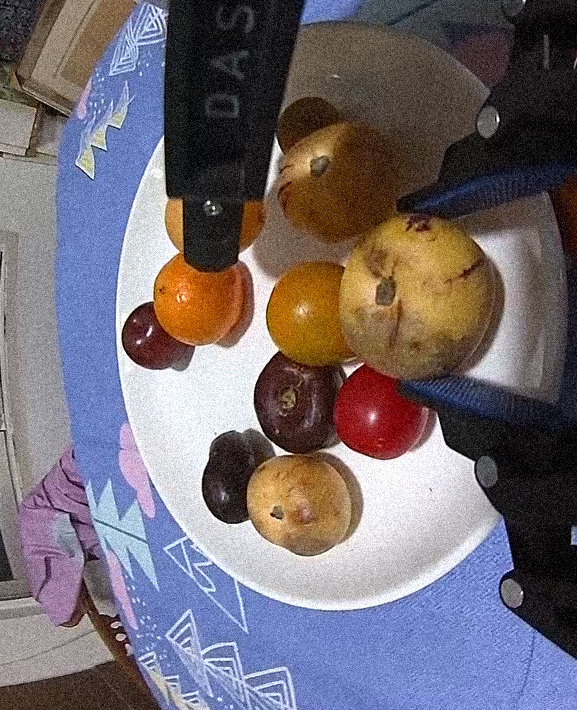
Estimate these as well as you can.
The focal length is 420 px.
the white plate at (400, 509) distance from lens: 0.148 m
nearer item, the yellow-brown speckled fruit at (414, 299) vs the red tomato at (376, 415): the yellow-brown speckled fruit
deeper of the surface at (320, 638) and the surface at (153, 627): the surface at (153, 627)
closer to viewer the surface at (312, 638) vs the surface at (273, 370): the surface at (273, 370)
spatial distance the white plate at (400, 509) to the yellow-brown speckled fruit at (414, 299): 0.087 m
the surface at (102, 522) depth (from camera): 0.384 m
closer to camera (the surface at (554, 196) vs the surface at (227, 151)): the surface at (227, 151)
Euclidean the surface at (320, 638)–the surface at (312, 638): 0.007 m
